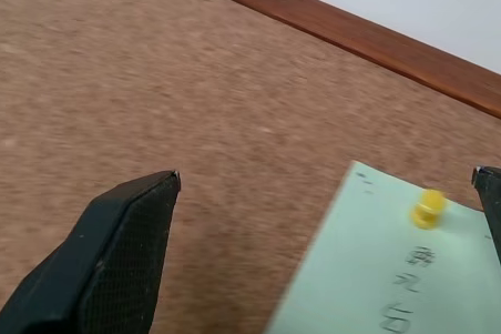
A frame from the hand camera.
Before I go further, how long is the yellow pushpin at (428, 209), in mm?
11 mm.

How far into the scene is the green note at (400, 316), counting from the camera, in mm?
About 103 mm.

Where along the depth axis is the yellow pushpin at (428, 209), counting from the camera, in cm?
Around 11.1 cm.

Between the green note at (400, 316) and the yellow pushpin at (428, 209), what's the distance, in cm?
Roughly 2.7 cm in a straight line.

